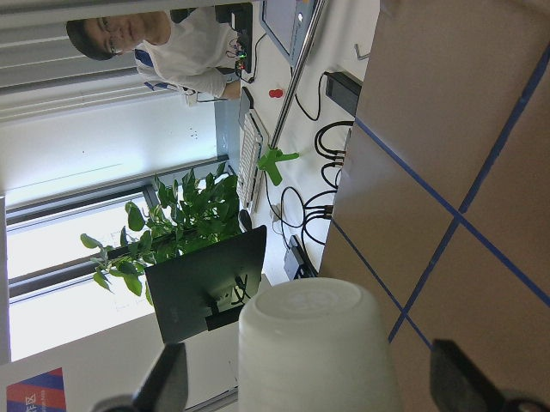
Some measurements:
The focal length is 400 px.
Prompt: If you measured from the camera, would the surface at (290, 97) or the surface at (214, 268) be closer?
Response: The surface at (290, 97)

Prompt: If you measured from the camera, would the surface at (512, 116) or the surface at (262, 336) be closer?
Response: The surface at (262, 336)

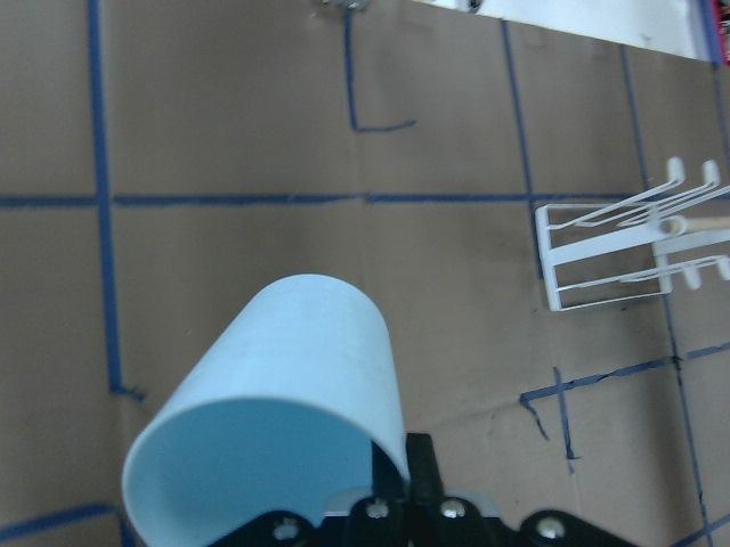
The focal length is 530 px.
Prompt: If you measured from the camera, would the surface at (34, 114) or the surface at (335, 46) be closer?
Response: The surface at (34, 114)

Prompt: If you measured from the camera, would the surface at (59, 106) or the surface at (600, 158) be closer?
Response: The surface at (59, 106)

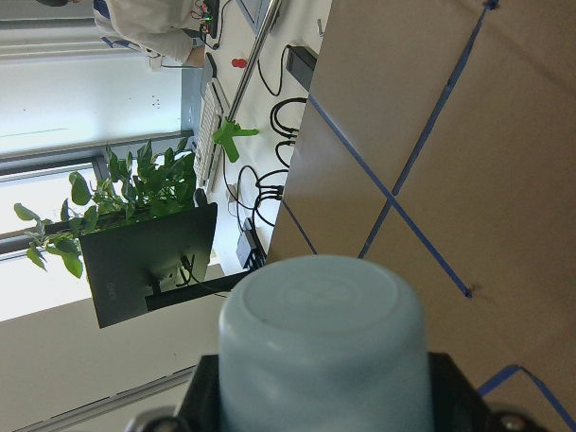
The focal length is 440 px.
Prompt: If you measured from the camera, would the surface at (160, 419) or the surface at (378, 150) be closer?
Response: The surface at (160, 419)

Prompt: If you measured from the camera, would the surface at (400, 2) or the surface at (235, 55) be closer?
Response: The surface at (400, 2)

